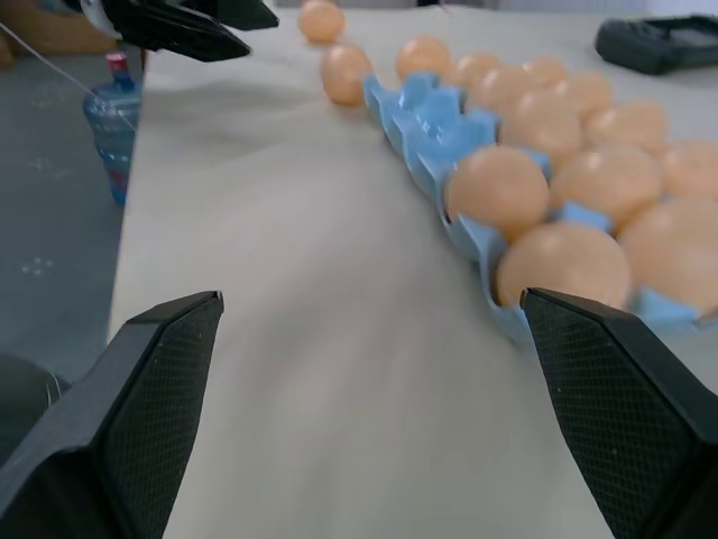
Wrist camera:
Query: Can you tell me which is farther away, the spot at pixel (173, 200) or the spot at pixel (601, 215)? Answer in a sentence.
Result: The spot at pixel (173, 200) is the more distant one.
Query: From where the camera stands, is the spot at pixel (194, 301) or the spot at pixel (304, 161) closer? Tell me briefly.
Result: the spot at pixel (194, 301)
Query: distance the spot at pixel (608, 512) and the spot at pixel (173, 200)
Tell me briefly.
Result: Somewhere around 23.8 cm.
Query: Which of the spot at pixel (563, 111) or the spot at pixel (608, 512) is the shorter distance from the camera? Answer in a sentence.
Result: That would be the spot at pixel (608, 512).
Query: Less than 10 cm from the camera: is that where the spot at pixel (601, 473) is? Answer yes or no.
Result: yes
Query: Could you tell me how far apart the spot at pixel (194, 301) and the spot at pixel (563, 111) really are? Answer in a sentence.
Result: The distance is about 21.3 cm.
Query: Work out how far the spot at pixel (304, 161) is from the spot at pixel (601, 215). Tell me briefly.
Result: 17.6 cm or so.
